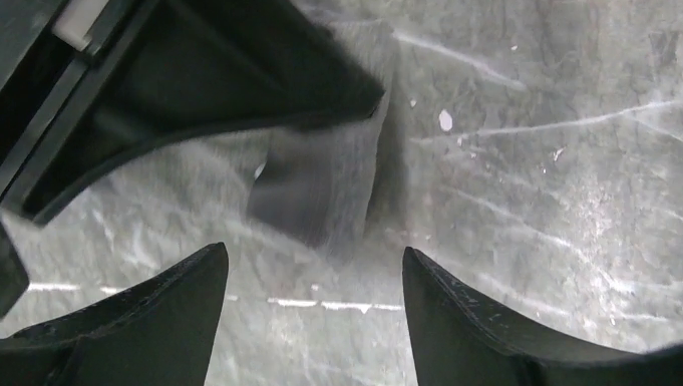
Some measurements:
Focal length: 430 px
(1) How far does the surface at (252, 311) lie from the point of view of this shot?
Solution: Roughly 216 millimeters.
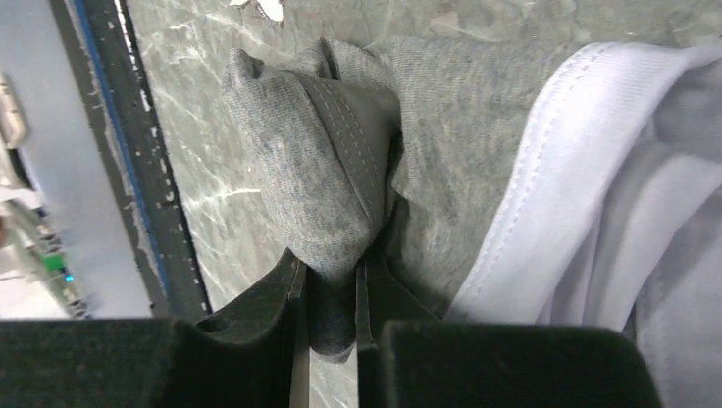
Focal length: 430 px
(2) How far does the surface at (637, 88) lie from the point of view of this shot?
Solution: Roughly 67 millimeters.
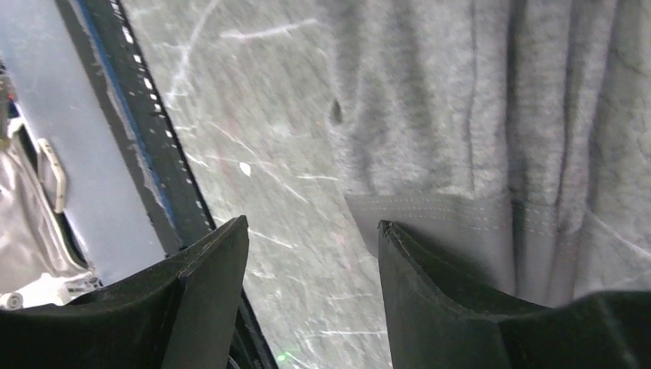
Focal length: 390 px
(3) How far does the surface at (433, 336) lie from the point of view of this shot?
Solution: Roughly 71 millimeters.
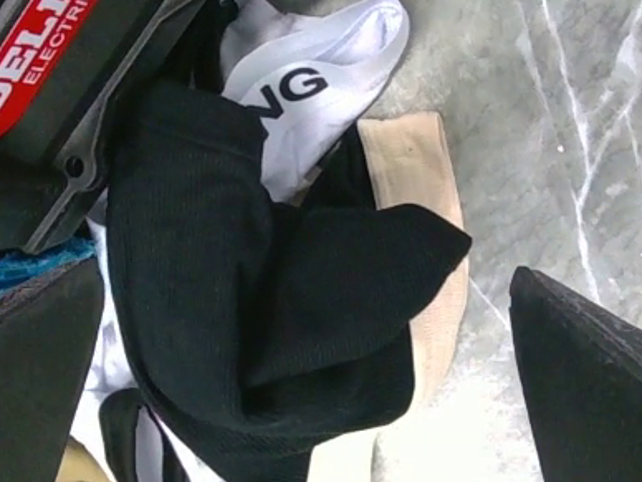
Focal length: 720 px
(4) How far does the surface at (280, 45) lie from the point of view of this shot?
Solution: Roughly 284 millimeters.
